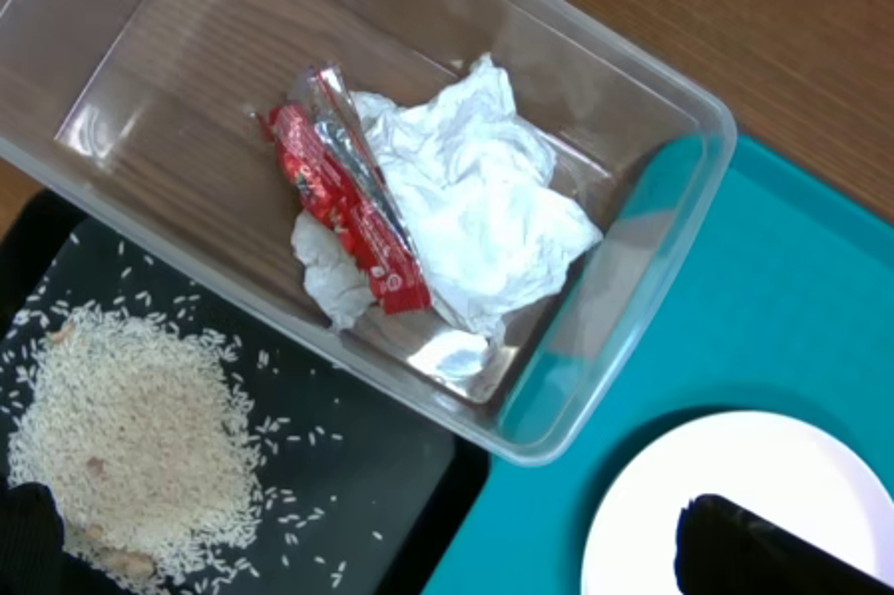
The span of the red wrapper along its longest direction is 12 centimeters.
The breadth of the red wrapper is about 4 centimeters.
